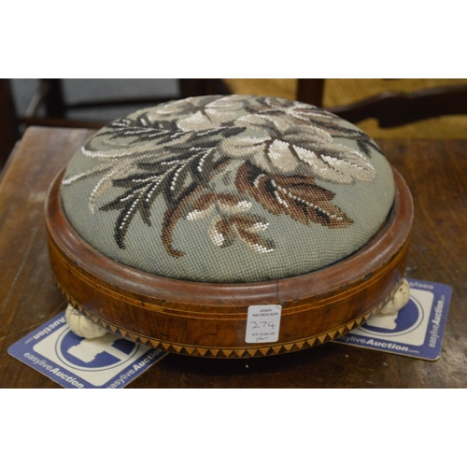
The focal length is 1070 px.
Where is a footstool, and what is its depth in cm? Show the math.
Position in the image: (228, 227)
Opposite edges: (49, 233), (410, 224)
Size in pixels = sqrt((410 - 49)^2 + (233 - 224)^2) = 361 px
Physical size: about 30.7 cm
Depth = focal length * physical size / size in pixels = 1070 * 30.7 / 361 = 91.0 cm
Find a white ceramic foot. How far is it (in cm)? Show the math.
Position in the image: (82, 324)
Opposite edges: (65, 312), (101, 336)
Size in pixels = sqrt((101 - 65)^2 + (336 - 312)^2) = 43 px
Physical size: about 3.9 cm
Depth = focal length * physical size / size in pixels = 1070 * 3.9 / 43 = 97.0 cm
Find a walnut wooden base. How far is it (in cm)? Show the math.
Position in the image: (228, 304)
Opposite edges: (65, 295), (396, 287)
Size in pixels = sqrt((396 - 65)^2 + (295 - 287)^2) = 331 px
Physical size: about 27.7 cm
Depth = focal length * physical size / size in pixels = 1070 * 27.7 / 331 = 89.5 cm
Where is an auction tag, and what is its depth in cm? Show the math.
Position in the image: (83, 356)
Opposite edges: (10, 346), (163, 356)
Size in pixels = sqrt((163 - 10)^2 + (356 - 346)^2) = 153 px
Physical size: about 13.9 cm
Depth = focal length * physical size / size in pixels = 1070 * 13.9 / 153 = 97.2 cm
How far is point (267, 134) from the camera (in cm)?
98.5
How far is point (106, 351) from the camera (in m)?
0.971
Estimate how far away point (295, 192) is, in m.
0.913
